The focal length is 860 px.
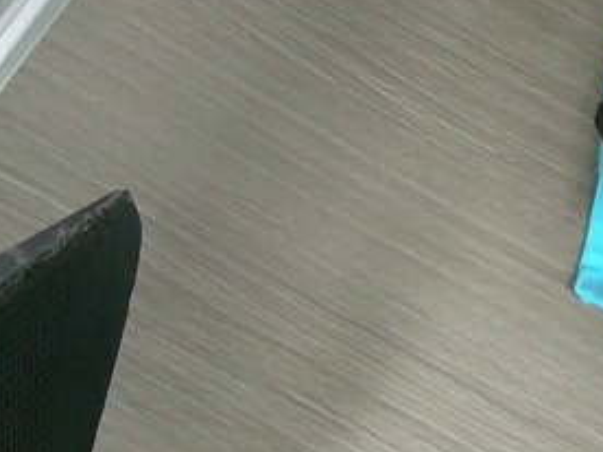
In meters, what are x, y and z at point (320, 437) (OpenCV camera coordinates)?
(0.010, 0.095, 0.406)

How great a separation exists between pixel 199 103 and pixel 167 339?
0.373 feet

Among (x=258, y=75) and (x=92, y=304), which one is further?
(x=258, y=75)

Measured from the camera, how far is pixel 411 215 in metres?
0.419

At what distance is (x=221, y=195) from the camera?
0.424 metres

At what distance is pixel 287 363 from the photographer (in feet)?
1.350

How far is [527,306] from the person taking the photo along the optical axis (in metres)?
0.410

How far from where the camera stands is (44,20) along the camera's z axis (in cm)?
44.4

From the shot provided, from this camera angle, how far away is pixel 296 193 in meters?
0.423

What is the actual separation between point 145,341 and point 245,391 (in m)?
0.052

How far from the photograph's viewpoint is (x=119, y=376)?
41.4 cm

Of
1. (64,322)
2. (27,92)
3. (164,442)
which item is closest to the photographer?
(64,322)

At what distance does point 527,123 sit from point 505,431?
0.149m

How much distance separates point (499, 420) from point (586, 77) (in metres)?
0.176

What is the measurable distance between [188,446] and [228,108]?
158mm

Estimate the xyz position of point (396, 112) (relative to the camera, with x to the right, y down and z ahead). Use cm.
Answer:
(4.8, -5.7, 42.7)

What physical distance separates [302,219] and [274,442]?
4.01 inches

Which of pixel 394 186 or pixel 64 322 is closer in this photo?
pixel 64 322

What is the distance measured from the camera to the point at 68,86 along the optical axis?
436 millimetres

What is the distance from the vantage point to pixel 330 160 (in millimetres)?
425

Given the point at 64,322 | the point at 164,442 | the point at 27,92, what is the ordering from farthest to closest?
the point at 27,92
the point at 164,442
the point at 64,322

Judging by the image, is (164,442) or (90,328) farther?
(164,442)

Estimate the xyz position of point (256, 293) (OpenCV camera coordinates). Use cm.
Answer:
(-2.0, 3.1, 41.7)
